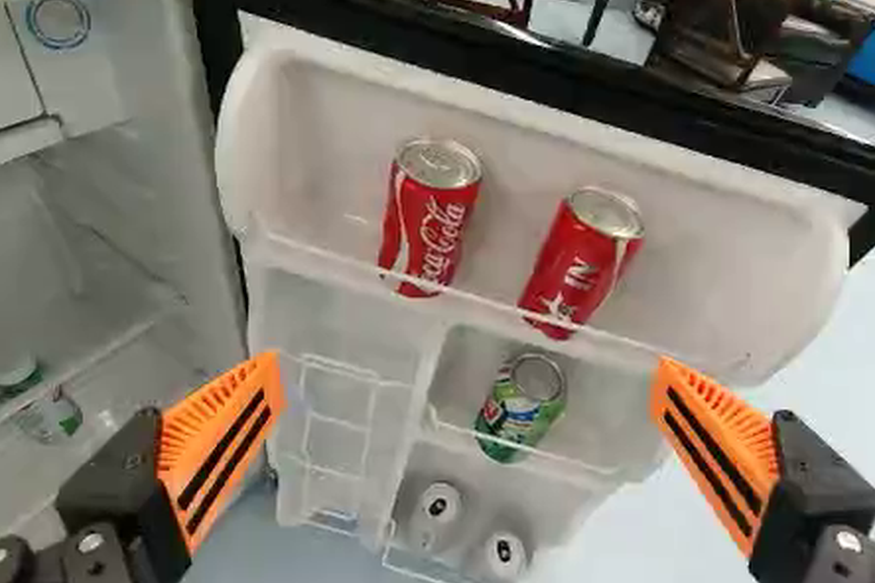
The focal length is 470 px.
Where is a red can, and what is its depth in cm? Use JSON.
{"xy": [430, 219], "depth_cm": 29.1}
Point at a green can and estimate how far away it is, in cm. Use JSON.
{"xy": [523, 408], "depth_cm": 41.0}
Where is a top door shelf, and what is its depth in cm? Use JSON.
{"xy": [720, 245], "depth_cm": 33.3}
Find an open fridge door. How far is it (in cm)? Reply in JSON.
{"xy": [533, 65], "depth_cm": 27.9}
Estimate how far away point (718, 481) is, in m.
0.137
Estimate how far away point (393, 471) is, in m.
0.537
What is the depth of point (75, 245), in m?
0.628
